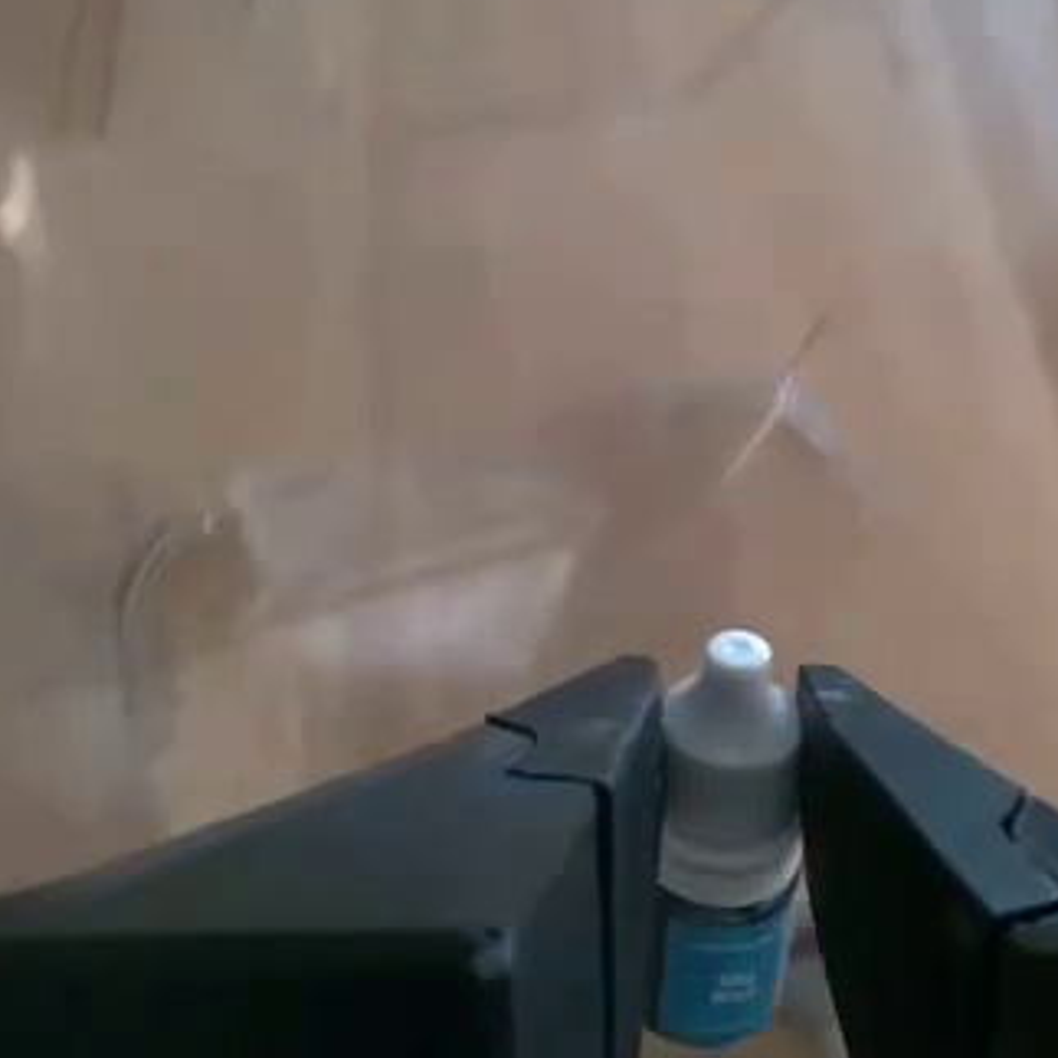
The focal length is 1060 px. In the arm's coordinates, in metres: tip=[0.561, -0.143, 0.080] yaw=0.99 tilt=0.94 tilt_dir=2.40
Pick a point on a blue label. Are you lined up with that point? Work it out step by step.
Blue label: at (722, 974)
Going straight down, the gripper lands at: (738, 699)
Gap right in the image ≈ -0.001 m
Gap up in the image ≈ -0.026 m
Image right, in the arm's axes = (cos(yaw), sin(yaw)) = (cos(0.99), sin(0.99)) = (0.549, 0.836)
Image up, in the arm's axes = (-sin(yaw), cos(yaw)) = (-0.836, 0.549)
Move = gap right × image right + gap up × image up = -0.001 × (0.549, 0.836) + (-0.026) × (-0.836, 0.549) = (0.021, -0.015) m
New position = tip + move = (0.561, -0.143) + (0.021, -0.015) = (0.582, -0.158) m
Length of the move = √(0.021² + (-0.015)²) = 0.026 m
Lined up (within 0.02 m)? 0.026 ≥ 0.02, so no
